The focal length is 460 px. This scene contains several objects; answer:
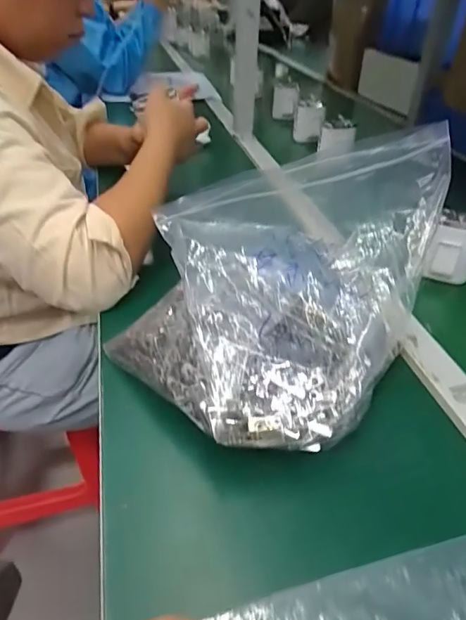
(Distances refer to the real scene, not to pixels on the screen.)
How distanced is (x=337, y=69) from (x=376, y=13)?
0.23 m

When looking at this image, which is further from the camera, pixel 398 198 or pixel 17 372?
pixel 17 372

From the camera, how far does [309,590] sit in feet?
0.93

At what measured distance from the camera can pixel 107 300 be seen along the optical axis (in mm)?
492

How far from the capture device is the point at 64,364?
690 mm

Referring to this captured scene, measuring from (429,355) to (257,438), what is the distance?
0.787ft

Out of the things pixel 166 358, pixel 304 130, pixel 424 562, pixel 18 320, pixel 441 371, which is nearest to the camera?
pixel 424 562

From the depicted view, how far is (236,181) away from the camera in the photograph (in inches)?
19.49

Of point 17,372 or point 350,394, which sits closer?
point 350,394

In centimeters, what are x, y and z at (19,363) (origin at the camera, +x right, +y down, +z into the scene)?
(-31.4, 7.9, 67.7)

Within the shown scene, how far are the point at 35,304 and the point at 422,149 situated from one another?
54.6 centimetres

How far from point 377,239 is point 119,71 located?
0.98 meters

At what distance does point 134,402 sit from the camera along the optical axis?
1.472ft

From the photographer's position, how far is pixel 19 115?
20.05 inches

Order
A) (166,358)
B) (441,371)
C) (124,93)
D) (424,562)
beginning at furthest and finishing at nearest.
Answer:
(124,93) → (441,371) → (166,358) → (424,562)

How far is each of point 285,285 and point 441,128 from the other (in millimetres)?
186

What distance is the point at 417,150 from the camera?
1.326ft

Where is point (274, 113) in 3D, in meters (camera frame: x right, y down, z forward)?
(0.104, -0.489, 1.144)

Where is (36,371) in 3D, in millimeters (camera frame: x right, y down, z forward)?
(-292, 92, 685)

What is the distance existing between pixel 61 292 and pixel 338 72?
1438 mm

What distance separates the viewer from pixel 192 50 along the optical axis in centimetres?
194.8

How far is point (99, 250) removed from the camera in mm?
465

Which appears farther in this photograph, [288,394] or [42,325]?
[42,325]
